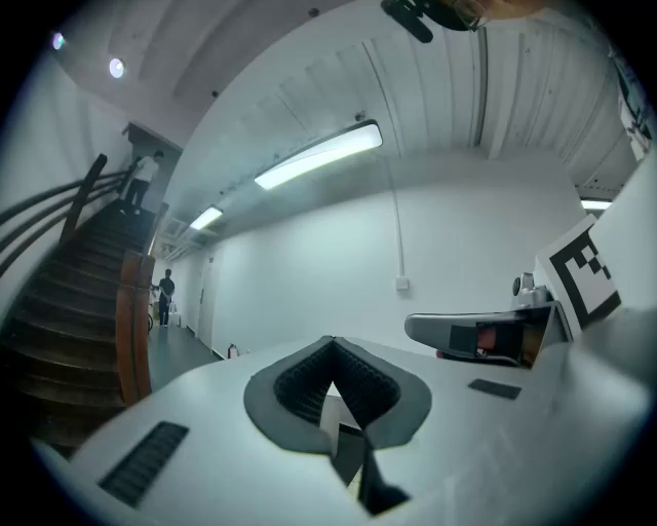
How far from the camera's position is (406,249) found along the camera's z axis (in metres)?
1.137

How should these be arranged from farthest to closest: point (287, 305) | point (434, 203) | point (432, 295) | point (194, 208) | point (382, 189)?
1. point (194, 208)
2. point (287, 305)
3. point (382, 189)
4. point (434, 203)
5. point (432, 295)

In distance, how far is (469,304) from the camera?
82.8cm

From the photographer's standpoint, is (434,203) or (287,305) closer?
(434,203)

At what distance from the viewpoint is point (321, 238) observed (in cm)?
154.7

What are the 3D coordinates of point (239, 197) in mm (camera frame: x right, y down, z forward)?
(-1375, -966, 2057)

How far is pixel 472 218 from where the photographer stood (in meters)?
0.922

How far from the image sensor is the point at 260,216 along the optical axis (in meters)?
2.223

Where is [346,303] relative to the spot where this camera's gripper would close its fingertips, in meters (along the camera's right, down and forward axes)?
(0.126, 0.300, 1.153)

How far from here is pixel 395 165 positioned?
4.396ft

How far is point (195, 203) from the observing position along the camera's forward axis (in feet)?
6.867

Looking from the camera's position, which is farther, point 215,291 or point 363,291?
point 215,291

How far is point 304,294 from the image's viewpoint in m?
1.484

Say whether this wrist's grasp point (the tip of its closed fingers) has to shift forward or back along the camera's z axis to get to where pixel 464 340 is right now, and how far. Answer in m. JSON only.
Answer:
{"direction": "back", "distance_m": 0.023}

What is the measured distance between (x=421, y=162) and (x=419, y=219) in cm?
63.5

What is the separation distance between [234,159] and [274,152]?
0.500 metres

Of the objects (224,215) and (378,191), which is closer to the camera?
(378,191)

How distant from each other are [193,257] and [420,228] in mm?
5326

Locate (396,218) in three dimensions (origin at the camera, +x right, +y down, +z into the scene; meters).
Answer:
(0.560, -0.365, 1.226)

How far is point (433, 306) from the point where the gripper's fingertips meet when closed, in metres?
1.133

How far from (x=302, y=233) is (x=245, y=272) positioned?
1079mm

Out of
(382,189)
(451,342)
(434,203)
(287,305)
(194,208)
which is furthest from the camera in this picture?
(194,208)

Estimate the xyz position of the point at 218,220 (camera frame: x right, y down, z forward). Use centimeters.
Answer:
(-228.1, -83.5, 269.3)

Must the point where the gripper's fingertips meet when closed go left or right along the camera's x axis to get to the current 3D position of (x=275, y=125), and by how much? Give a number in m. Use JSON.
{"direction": "left", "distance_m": 0.490}

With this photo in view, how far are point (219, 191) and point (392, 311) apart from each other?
266.2 centimetres

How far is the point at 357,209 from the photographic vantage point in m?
1.432

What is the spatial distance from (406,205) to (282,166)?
43.25 inches
